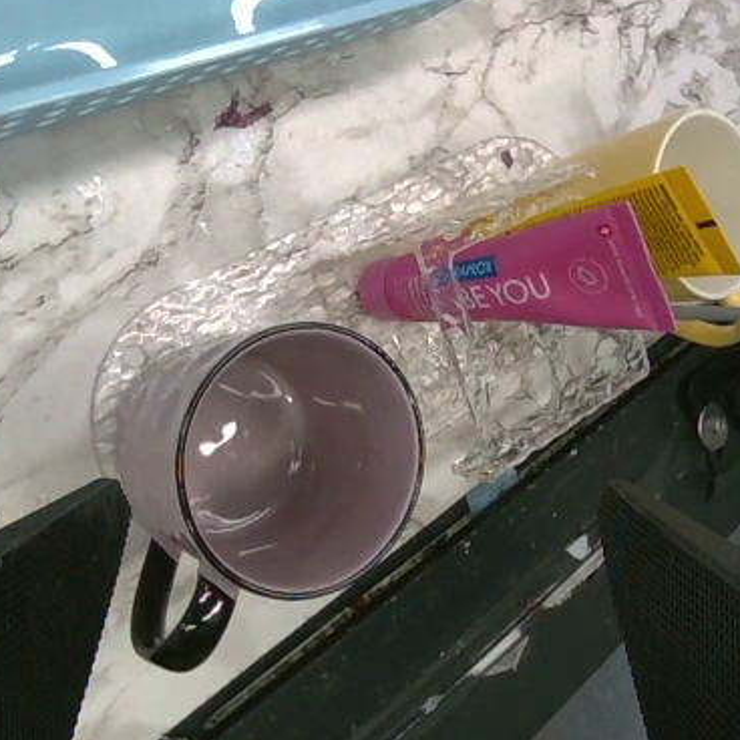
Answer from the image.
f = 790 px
A vertical line sweeps across the photo from left to right. Which does it reach last, the purple mug at pixel x=272, y=461 or the pink tube at pixel x=576, y=270?
The pink tube
Which direction, as seen by the camera, would carry the pink tube at pixel x=576, y=270 away from the purple mug at pixel x=272, y=461 rather than toward it: left or right?
Right
